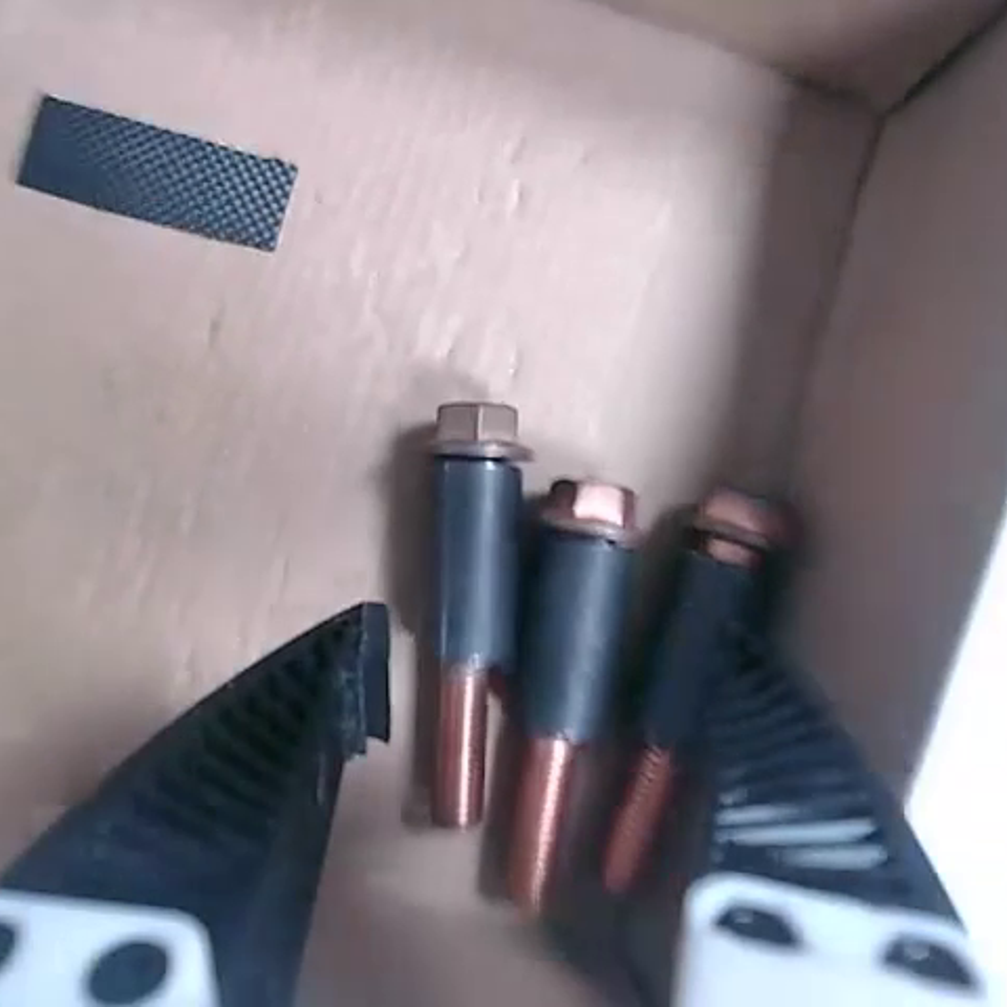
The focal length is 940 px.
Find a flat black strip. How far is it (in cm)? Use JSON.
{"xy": [156, 173], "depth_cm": 17.5}
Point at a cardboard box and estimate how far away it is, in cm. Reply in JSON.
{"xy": [78, 504], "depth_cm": 17.2}
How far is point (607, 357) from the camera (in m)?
0.179
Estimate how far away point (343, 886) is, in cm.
17.0
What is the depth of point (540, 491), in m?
0.176
